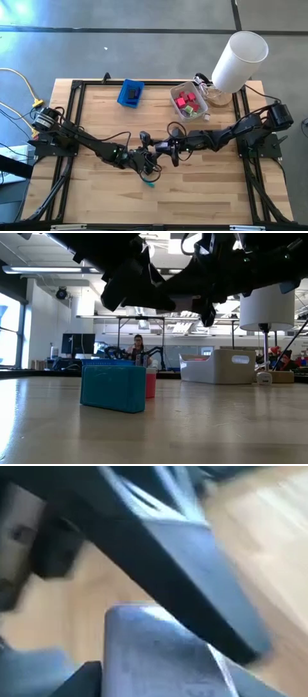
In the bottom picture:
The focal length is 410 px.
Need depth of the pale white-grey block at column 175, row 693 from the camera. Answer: 7.7 cm
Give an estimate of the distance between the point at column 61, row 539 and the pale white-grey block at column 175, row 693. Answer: 8.2 cm
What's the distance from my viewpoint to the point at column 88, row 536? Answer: 9.2 cm
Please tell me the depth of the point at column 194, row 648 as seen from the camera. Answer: 9.2 cm
